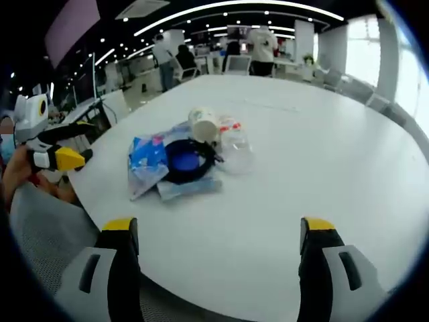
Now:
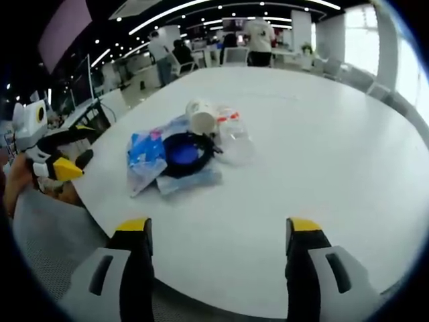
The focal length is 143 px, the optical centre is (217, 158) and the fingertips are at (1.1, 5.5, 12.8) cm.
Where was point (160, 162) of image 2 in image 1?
[162, 168]
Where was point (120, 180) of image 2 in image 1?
[121, 182]
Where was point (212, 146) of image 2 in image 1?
[213, 155]
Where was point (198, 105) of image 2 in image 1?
[200, 113]
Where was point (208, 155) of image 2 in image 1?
[209, 163]
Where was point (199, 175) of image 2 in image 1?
[200, 182]
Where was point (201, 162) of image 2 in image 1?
[202, 170]
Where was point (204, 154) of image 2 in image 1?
[206, 162]
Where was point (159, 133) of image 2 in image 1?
[160, 139]
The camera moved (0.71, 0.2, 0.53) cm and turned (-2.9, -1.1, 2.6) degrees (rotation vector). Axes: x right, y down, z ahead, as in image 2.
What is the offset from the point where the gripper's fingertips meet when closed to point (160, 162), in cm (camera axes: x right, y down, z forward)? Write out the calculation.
In image 1: (162, 168)
Lens distortion: small
Without the rotation = (162, 168) rotated by (2.9, 1.1, -2.6) degrees = (166, 163)
Disparity in x = 166 - 160 = 6 px, too small to triangulate
Depth by eye ≈ 22.0 cm
Right of the camera ≈ -9.3 cm
Down from the camera ≈ 0.7 cm
Offset = (right, down, depth) - fingertips = (-9.3, 0.7, 22.0) - (1.1, 5.5, 12.8) = (-10.4, -4.8, 9.2) cm
Between the fingers? no
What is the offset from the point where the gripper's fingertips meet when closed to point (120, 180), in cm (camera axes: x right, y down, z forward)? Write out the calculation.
In image 1: (121, 182)
Lens distortion: too large to triangulate
Depth by eye ≈ 25.9 cm
Right of the camera ≈ -21.2 cm
Down from the camera ≈ 4.8 cm
Offset = (right, down, depth) - fingertips = (-21.2, 4.8, 25.9) - (1.1, 5.5, 12.8) = (-22.3, -0.7, 13.1) cm
Between the fingers? no
